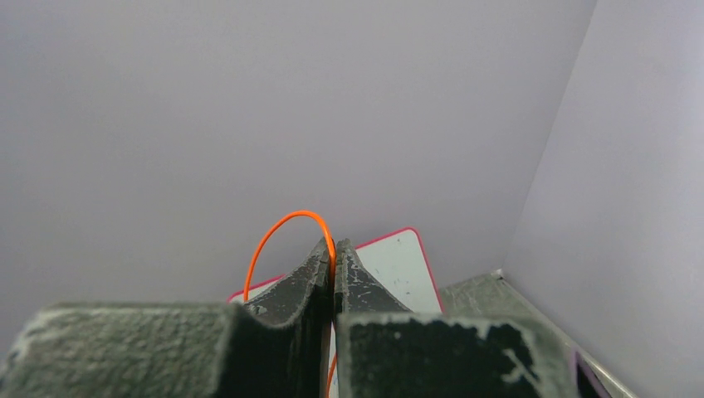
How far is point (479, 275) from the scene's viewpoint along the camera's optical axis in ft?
3.468

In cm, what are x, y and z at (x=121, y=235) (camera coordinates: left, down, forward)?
(36.0, 5.3, 55.8)

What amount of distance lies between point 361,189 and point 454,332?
68.4cm

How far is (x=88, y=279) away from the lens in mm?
570

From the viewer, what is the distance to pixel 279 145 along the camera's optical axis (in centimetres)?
59.7

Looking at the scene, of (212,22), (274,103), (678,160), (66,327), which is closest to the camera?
(66,327)

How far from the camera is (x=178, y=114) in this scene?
0.512 m

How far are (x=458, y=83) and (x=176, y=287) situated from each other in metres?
0.651

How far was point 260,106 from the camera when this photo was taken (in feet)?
1.817

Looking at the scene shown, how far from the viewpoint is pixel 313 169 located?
64.8cm

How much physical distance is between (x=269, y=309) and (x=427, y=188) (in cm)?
74.4

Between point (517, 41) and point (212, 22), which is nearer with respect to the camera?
point (212, 22)

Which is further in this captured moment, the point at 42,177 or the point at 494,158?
the point at 494,158

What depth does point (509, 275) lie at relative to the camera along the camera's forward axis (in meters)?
1.077

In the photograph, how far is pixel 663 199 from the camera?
683 mm

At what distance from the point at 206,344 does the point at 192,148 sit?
565mm

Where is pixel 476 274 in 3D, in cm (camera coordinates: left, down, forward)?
(-36.7, 21.4, 105.1)
